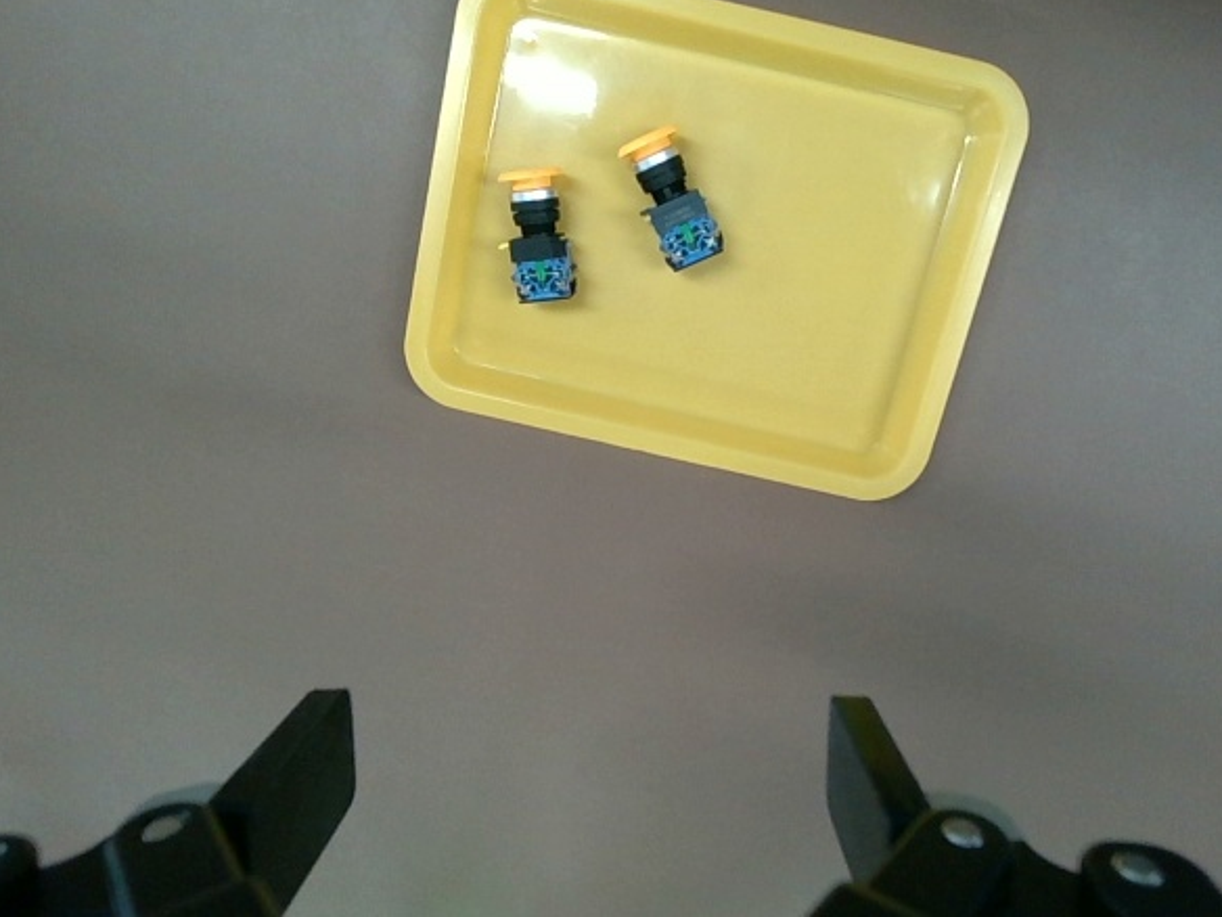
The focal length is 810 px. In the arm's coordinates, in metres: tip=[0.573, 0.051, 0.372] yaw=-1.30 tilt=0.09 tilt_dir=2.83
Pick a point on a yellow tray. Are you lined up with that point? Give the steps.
Yellow tray: pixel (856, 394)
Going straight down, the gripper lands at: (658, 399)
Gap right in the picture ≈ 0.129 m
Gap up in the picture ≈ 0.002 m
Picture right, in the arm's axes = (cos(yaw), sin(yaw)) = (cos(-1.30), sin(-1.30)) = (0.267, -0.964)
Picture up, in the arm's axes = (-sin(yaw), cos(yaw)) = (0.964, 0.267)
Move = gap right × picture right + gap up × picture up = 0.129 × (0.267, -0.964) + 0.002 × (0.964, 0.267) = (0.036, -0.124) m
New position = tip + move = (0.573, 0.051) + (0.036, -0.124) = (0.609, -0.073) m
Length of the move = √(0.036² + (-0.124)²) = 0.129 m
Lined up (within 0.02 m)? 0.129 ≥ 0.02, so no
